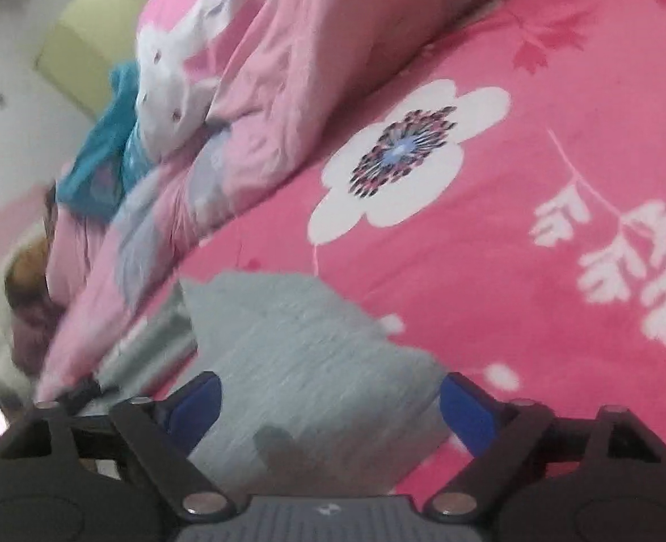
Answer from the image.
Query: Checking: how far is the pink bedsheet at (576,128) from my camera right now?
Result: 24.4 cm.
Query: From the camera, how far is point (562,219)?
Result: 20.6 cm.
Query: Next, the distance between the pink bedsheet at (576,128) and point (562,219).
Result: 8.9 cm.
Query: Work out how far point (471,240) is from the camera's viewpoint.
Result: 25.5 cm.
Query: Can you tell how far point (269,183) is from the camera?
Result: 59.8 cm.
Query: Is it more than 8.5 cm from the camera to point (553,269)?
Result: Yes.
